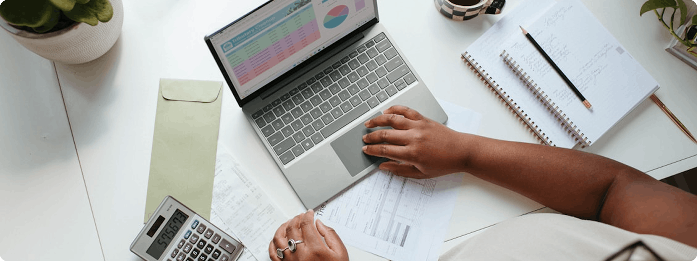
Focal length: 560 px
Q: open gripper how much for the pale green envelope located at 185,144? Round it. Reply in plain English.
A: Close to 11 centimeters.
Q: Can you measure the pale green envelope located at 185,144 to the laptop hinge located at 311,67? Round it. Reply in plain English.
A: Roughly 25 centimeters in a straight line.
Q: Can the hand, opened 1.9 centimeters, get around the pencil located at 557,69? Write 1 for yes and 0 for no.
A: 1
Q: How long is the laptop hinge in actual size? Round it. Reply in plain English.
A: Maybe 21 centimeters.
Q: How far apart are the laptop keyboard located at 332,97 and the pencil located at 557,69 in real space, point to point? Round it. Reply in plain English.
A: About 40 centimeters.
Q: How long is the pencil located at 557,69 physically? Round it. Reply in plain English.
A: It's 19 centimeters long.
